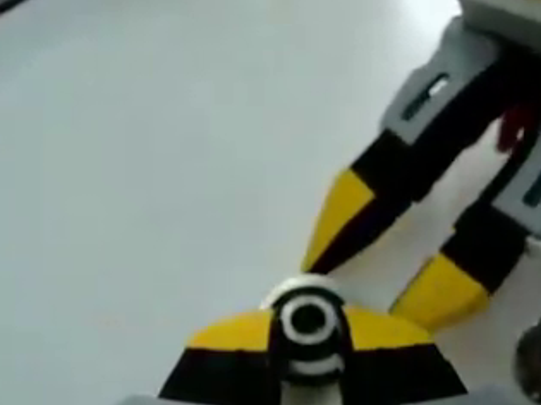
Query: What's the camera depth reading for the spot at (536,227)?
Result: 8.9 cm
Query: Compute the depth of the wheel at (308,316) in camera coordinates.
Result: 12.6 cm
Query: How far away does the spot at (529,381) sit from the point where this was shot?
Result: 10.3 cm
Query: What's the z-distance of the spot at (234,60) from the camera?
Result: 30.2 cm
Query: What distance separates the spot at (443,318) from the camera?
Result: 10.4 cm
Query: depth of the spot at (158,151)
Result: 23.0 cm
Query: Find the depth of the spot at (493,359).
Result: 12.0 cm
